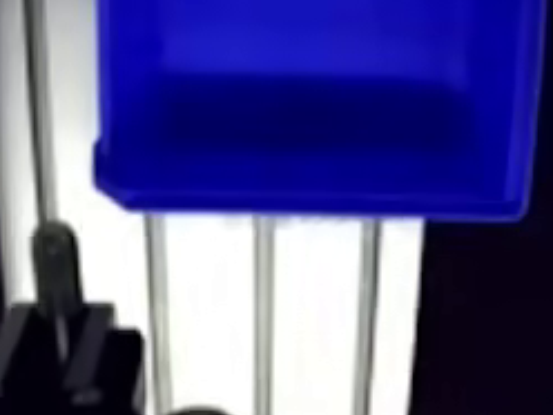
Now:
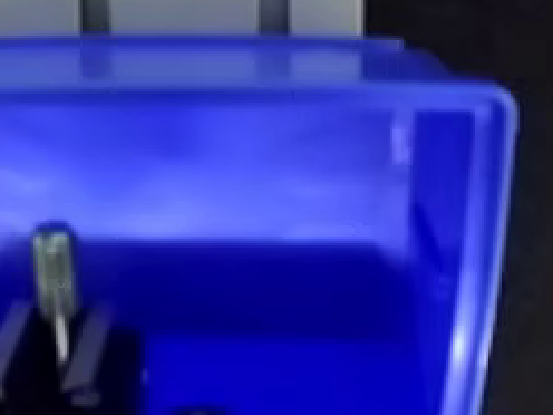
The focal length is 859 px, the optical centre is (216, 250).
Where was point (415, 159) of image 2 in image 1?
[467, 25]
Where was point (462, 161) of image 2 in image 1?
out of view
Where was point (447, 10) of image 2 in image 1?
out of view
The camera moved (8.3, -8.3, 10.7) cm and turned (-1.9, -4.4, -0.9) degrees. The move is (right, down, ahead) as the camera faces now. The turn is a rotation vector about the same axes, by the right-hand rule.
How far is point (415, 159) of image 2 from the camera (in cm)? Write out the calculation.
Same point in image 1: (467, 25)
Lens distortion: too large to triangulate
Depth ≈ 23.7 cm
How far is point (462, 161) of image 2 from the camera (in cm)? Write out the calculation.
Same point in image 1: out of view, so can't triangulate
Depth ≈ 17.9 cm
